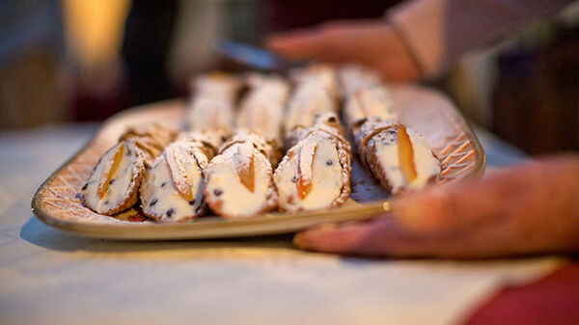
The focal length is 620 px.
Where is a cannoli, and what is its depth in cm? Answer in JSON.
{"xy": [316, 168], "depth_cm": 37.6}
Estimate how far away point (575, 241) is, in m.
0.305
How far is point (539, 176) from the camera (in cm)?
29.5
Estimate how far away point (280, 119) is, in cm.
52.6
